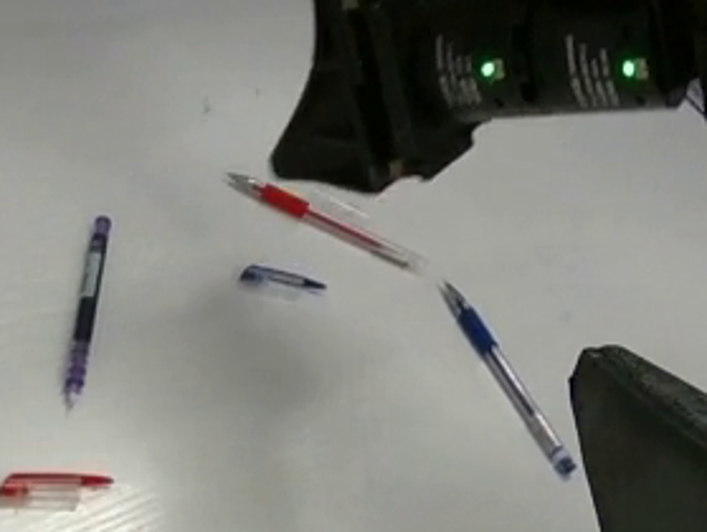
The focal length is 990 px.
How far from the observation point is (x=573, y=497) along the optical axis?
55.2 cm

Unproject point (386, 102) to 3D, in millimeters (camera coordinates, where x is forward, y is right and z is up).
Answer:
(425, 14, 70)

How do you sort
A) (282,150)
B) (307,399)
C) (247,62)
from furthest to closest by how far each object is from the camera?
(247,62) → (307,399) → (282,150)

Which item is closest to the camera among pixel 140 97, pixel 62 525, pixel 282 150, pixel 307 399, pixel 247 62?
pixel 62 525

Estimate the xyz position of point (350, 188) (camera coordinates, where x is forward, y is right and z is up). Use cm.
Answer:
(46.4, -0.1, 3.6)

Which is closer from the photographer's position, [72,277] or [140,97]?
[72,277]

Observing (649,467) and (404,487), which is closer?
(649,467)

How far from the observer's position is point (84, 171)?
0.57 metres

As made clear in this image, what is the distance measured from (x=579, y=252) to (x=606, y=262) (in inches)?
0.89

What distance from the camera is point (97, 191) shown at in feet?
1.83

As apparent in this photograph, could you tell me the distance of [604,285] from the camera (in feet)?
2.22

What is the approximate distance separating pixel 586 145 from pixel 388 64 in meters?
0.40

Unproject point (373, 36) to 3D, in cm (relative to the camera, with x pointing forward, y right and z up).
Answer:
(41.2, 0.8, 9.5)

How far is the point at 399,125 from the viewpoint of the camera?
426 millimetres

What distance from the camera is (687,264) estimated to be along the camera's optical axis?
727 mm

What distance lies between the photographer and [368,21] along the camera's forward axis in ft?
1.34

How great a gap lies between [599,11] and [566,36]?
0.02 metres

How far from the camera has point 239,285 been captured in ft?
1.82

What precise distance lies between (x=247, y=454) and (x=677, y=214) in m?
0.43

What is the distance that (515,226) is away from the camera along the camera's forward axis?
681mm

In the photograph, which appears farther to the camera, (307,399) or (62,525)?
(307,399)

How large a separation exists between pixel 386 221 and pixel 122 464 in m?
0.25

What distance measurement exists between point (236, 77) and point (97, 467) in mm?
312
